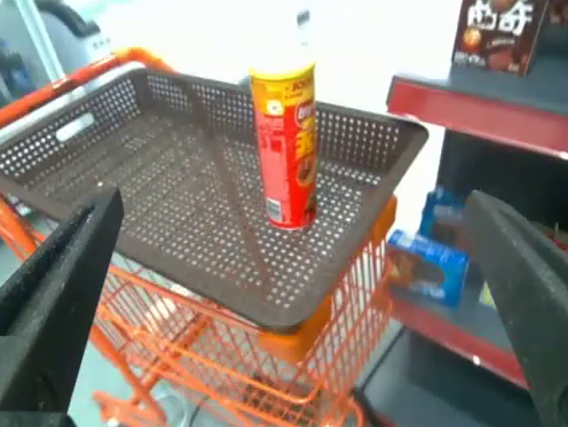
Query: Hey, which is nearer the camera, the surface at (x=135, y=87) or the can at (x=284, y=142)?
Result: the can at (x=284, y=142)
Query: Which has more distance from the camera: the surface at (x=225, y=299) or the surface at (x=288, y=163)?
Result: the surface at (x=288, y=163)
Query: Depth to the surface at (x=421, y=312), please. Round it. Say it as you would aloud.
Result: seventy-five centimetres
